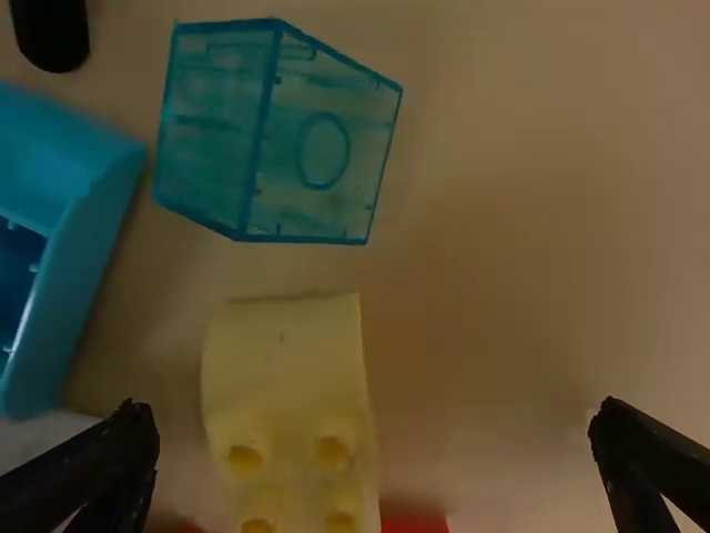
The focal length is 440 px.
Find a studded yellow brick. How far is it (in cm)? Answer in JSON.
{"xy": [286, 372], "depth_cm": 9.2}
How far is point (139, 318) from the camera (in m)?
0.103
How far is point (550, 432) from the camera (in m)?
0.107
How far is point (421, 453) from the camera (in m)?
0.109
